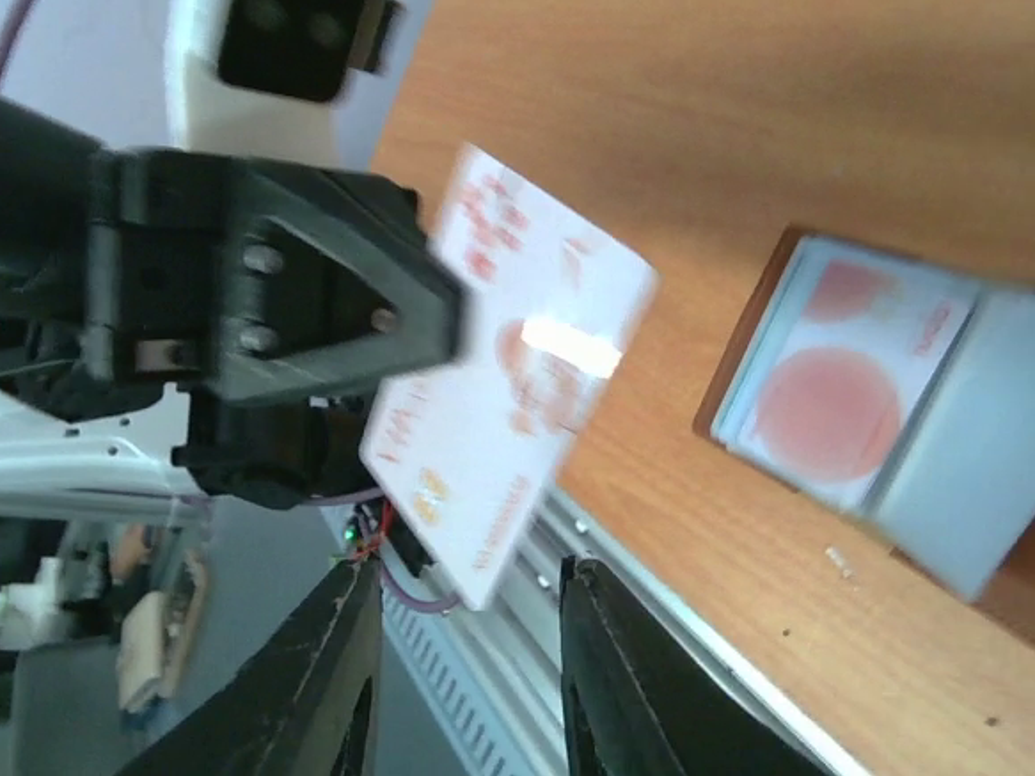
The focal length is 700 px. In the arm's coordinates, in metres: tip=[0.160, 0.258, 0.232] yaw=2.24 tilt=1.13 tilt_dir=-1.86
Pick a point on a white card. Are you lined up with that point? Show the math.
White card: at (467, 439)
Where the gripper would land if lowered straight down: (982, 612)
Offset right in the picture: about -0.035 m
Offset up in the picture: about 0.033 m
Picture right, in the arm's axes = (cos(yaw), sin(yaw)) = (cos(2.24), sin(2.24)) = (-0.620, 0.784)
Picture up, in the arm's axes = (-sin(yaw), cos(yaw)) = (-0.784, -0.620)
Move = offset right * picture right + offset up * picture up = -0.035 * (-0.620, 0.784) + 0.033 * (-0.784, -0.620) = (-0.004, -0.048) m
New position = tip + move = (0.160, 0.258) + (-0.004, -0.048) = (0.156, 0.210) m
Length of the move = sqrt((-0.004)^2 + (-0.048)^2) = 0.048 m
Lined up (within 0.02 m)? 0.048 >= 0.02, so no
